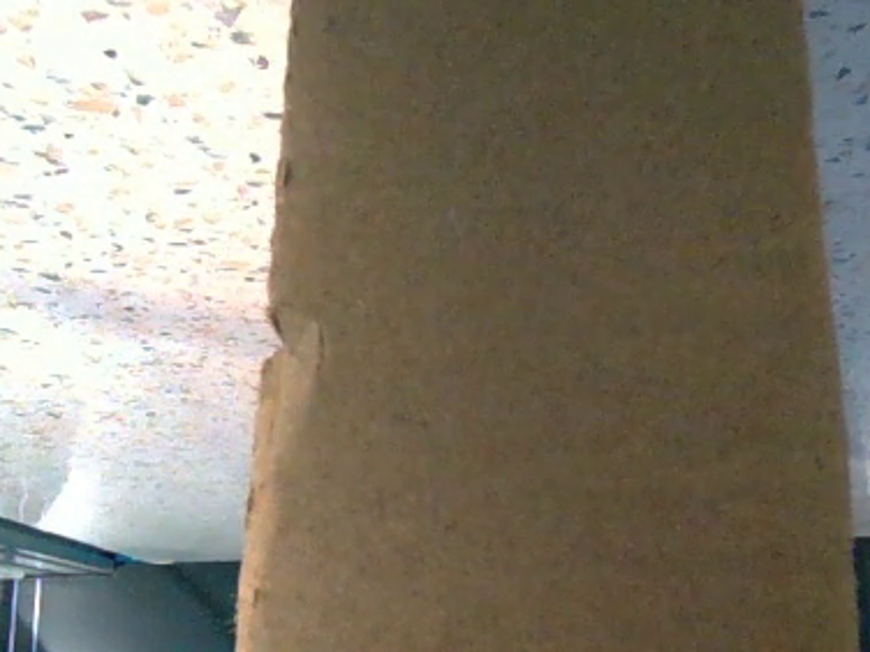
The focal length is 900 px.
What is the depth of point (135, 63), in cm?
11.4
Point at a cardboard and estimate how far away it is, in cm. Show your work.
Position in the image: (547, 447)
Opposite edges: (260, 420), (843, 420)
Size in pixels = 843 - 260 = 583 px
True size: about 4.0 cm
Depth = focal length * true size / size in pixels = 900 * 4.0 / 583 = 6.2 cm
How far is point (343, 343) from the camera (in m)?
0.063
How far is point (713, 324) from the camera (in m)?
0.061
